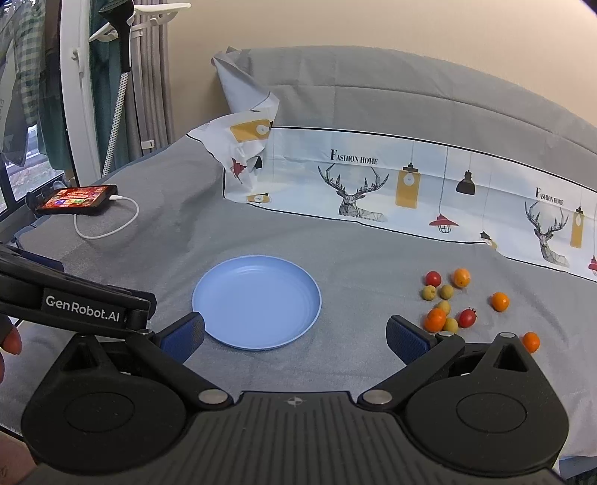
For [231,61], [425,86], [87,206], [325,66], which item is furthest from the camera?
[231,61]

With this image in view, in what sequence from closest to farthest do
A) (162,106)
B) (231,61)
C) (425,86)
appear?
1. (425,86)
2. (231,61)
3. (162,106)

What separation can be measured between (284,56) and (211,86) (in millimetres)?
388

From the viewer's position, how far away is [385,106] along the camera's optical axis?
0.628 m

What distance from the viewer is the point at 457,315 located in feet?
1.374

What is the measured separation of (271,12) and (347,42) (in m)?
0.288

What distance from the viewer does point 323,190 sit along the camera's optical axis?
0.753 metres

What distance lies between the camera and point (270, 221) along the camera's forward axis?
0.632 meters

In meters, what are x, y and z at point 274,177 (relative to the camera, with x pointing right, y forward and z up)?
(-0.064, 0.784, 0.210)

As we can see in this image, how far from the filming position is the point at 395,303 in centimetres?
44.5

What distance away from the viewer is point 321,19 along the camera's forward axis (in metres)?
0.656

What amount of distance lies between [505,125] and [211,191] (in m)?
0.783

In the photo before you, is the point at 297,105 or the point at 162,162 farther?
the point at 297,105

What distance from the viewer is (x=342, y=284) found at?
483 mm

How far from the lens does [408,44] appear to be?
0.619 m

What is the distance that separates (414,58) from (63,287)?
812 mm

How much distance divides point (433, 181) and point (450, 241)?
0.586 ft

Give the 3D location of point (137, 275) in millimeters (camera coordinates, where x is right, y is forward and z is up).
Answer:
(-263, 406, -41)

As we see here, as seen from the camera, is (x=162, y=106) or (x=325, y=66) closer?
(x=325, y=66)

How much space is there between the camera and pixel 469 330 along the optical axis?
0.387m

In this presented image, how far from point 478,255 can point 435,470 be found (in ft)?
2.105

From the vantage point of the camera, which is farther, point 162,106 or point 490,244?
point 162,106

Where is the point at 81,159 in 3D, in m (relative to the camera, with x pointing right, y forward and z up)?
(-0.890, 0.853, 0.376)
